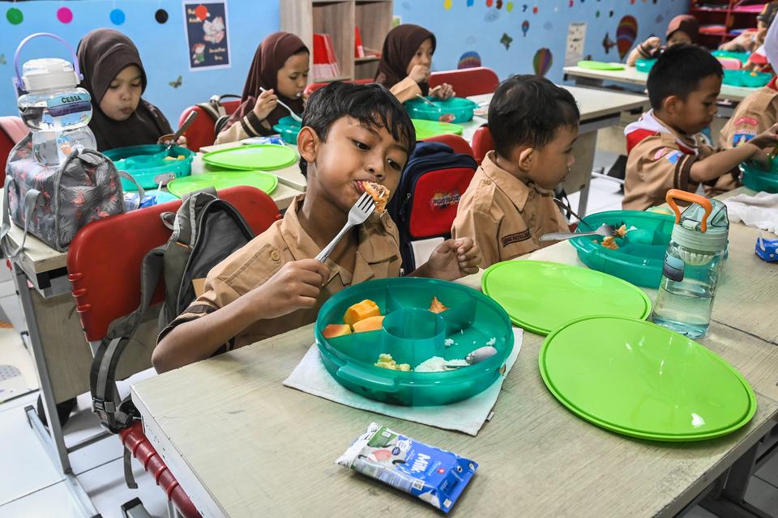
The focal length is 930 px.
> How far should the jaws open to grab the blue milk packaging at column 410, row 466?
0.049 metres.
> Which would need a longer box to fit in, the plastic food container at column 415, row 341 or the blue milk packaging at column 410, row 466?
The plastic food container.
> For a two-finger grasp, how wide is the clear water bottle at column 691, row 265?
0.069 metres.
> Give me the depth of the white paper napkin at column 423, row 415.
0.979 metres.
> The length of the green plate on table at column 643, row 380 is what?
0.246 metres.
> How long does the white paper napkin at column 423, row 415 measure from end to end?
0.227 metres.
